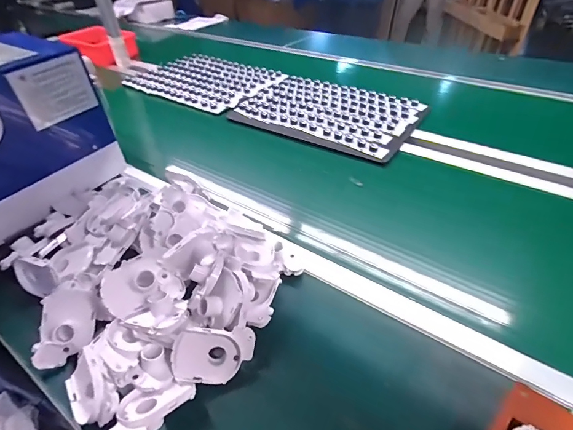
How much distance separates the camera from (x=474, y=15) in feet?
6.673

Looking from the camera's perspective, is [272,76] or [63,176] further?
[272,76]

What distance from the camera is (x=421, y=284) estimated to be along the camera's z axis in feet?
1.838

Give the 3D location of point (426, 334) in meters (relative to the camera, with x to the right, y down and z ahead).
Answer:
(0.198, 0.168, 0.495)

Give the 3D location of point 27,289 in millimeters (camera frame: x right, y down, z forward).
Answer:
(-402, 115, 533)

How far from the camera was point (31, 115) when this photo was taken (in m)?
0.580

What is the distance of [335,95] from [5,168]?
0.832 m

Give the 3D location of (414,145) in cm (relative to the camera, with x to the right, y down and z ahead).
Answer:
(31.8, -17.4, 86.9)

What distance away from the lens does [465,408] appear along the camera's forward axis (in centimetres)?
41.3

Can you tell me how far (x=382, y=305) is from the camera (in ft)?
1.749

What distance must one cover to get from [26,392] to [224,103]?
0.819 meters

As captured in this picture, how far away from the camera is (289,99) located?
1.021 metres

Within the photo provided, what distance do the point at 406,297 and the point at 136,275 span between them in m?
0.399

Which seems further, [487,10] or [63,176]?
[487,10]

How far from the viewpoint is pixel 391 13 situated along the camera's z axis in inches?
90.09

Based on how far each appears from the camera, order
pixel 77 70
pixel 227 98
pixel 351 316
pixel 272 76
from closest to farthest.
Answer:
pixel 351 316 < pixel 77 70 < pixel 227 98 < pixel 272 76

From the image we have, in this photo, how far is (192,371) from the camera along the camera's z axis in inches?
17.22

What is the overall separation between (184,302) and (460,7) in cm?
266.7

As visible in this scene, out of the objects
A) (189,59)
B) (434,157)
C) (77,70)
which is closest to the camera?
(77,70)

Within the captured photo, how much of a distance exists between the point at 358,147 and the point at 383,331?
463 mm

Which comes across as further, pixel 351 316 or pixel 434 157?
pixel 434 157

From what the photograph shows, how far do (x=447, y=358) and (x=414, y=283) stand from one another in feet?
0.412

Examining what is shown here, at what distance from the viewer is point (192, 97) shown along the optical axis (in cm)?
106.6
